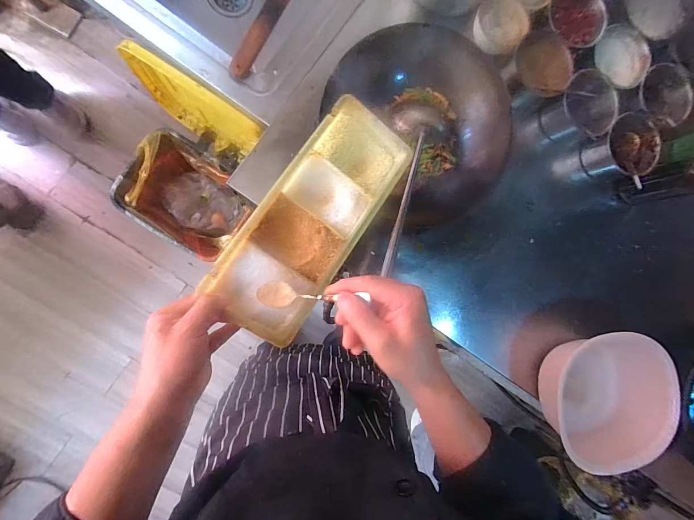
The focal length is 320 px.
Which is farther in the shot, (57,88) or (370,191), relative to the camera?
(57,88)

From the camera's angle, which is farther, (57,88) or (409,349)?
(57,88)

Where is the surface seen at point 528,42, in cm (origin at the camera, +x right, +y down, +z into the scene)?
(35.2, -42.2, 62.1)

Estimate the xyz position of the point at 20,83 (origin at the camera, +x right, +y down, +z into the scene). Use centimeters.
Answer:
(-121.1, -65.6, 118.9)

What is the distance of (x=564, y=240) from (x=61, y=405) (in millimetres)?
1825

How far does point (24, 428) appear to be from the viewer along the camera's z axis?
1.24 meters

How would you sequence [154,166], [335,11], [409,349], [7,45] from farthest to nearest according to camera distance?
1. [7,45]
2. [154,166]
3. [335,11]
4. [409,349]

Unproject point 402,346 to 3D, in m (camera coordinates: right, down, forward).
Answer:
(0.052, 0.081, 0.299)

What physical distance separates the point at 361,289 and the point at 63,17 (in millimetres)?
1780

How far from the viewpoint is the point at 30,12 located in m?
1.25

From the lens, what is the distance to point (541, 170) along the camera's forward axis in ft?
2.36

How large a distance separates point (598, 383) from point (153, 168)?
1256 mm

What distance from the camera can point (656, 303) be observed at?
873mm

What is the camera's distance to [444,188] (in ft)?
2.14

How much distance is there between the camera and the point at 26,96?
1.21 metres

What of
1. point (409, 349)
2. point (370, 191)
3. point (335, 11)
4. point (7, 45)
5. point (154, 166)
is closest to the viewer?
point (409, 349)

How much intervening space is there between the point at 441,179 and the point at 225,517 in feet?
2.02

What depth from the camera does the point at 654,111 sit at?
0.70m

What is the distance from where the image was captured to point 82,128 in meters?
1.27

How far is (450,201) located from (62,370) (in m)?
1.60

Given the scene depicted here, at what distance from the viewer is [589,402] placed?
29.21 inches

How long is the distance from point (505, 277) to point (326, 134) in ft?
1.64
